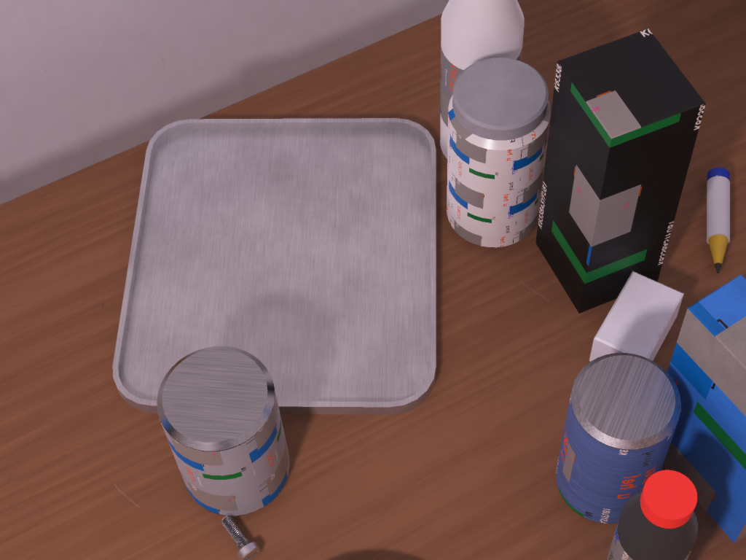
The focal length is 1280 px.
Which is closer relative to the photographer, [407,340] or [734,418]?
[734,418]

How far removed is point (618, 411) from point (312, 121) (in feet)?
1.30

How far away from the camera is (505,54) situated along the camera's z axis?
3.014 ft

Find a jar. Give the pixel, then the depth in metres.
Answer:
(496,151), 0.880 metres

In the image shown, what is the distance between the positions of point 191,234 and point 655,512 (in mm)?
444

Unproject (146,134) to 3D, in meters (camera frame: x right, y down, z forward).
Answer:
(-0.242, -0.155, 1.370)

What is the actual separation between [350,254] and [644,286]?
223mm

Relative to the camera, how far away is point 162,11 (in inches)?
49.18

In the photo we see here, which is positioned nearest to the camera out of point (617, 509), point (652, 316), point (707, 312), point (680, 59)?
point (707, 312)

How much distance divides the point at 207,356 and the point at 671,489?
297 mm

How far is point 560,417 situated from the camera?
0.90m

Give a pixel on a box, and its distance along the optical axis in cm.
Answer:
(615, 165), 80.5 cm

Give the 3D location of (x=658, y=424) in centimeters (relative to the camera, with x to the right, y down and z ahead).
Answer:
(17.0, 8.6, 76.3)

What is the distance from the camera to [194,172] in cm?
103.2

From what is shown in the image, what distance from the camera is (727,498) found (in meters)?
0.82

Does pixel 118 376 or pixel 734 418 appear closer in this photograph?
pixel 734 418

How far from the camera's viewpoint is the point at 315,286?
0.97 metres

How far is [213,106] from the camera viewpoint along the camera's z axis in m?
1.39

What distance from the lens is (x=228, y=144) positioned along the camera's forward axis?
104.7 cm
